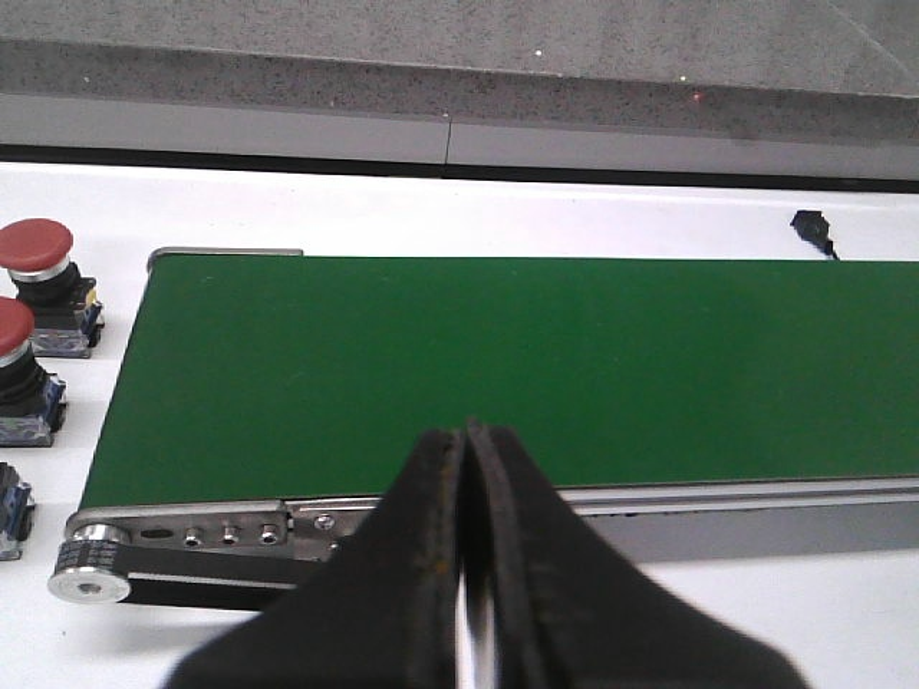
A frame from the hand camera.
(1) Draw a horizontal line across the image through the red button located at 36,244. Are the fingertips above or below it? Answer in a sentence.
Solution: The fingertips appear below the red button located at 36,244 in the image.
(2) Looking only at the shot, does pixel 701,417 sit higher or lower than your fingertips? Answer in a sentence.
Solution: In the shot, pixel 701,417 appears higher than the fingertips.
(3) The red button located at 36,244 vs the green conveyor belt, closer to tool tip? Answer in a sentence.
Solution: Measured against the red button located at 36,244 and the green conveyor belt, the gripper tips sit closer to the green conveyor belt.
